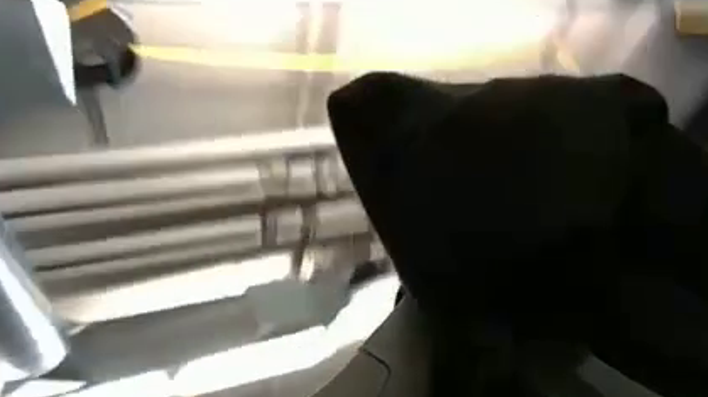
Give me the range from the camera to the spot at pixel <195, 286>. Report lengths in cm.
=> 308.8 cm
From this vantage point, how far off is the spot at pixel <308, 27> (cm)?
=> 224.2 cm
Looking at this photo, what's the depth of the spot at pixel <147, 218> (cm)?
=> 271.9 cm
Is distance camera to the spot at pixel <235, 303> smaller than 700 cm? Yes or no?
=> yes
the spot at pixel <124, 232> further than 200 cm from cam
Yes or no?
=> yes
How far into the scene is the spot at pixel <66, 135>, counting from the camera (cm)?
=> 224.5 cm
